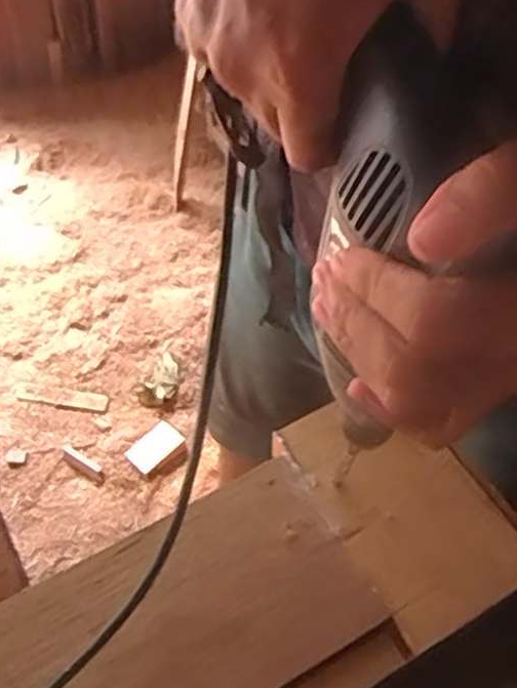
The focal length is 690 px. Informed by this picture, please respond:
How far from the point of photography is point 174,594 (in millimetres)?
436

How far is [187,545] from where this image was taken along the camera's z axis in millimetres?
453

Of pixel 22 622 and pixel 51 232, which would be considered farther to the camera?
pixel 51 232

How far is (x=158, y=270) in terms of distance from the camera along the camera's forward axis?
1.583 meters

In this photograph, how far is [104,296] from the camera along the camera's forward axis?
1.522 meters

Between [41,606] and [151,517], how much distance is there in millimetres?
775

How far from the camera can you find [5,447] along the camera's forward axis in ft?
4.213

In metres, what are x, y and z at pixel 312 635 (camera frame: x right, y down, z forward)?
(0.033, 0.180, 0.427)

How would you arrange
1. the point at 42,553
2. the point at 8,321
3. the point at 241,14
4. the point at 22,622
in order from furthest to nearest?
the point at 8,321 > the point at 42,553 > the point at 22,622 > the point at 241,14

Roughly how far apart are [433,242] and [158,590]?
0.310 m

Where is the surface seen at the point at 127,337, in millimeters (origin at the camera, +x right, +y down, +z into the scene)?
(-279, -13, 1459)

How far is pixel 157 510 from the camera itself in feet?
3.921

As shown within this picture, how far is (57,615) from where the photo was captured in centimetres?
42.9

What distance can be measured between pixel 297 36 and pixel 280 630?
0.344 m

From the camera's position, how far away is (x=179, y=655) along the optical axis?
418 millimetres

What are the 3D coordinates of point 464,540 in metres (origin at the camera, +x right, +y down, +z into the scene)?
(0.136, 0.131, 0.460)

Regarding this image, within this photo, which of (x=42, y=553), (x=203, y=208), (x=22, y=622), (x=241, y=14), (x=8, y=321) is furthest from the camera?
(x=203, y=208)

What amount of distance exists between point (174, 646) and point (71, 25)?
69.71 inches

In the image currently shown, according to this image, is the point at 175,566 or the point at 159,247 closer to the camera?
the point at 175,566

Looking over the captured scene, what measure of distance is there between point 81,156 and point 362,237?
1.629 meters

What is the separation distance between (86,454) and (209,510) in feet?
2.814

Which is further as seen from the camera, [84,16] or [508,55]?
[84,16]

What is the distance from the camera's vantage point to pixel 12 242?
5.199 ft
